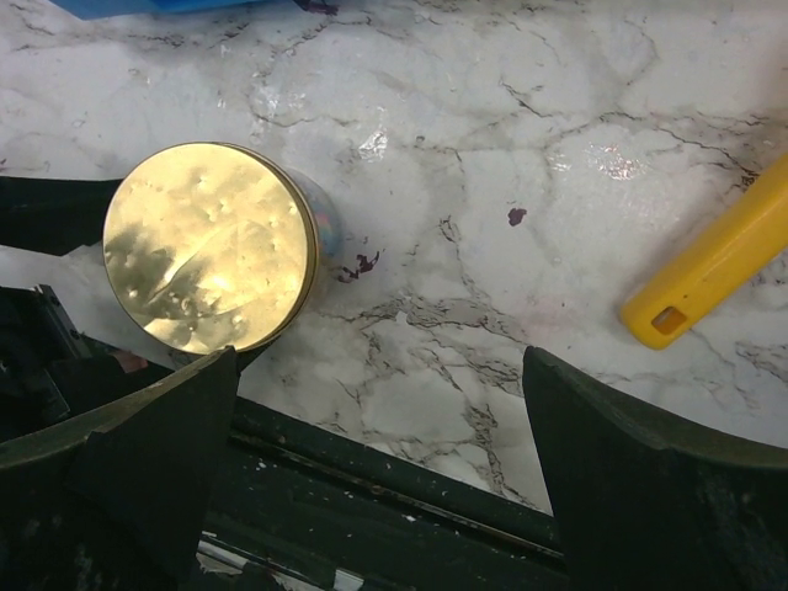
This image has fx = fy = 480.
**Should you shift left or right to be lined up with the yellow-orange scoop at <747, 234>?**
right

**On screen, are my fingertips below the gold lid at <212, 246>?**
yes

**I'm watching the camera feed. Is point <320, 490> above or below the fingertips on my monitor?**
below

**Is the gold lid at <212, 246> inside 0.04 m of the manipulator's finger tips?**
no

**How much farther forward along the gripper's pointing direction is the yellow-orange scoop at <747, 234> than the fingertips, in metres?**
0.060 m

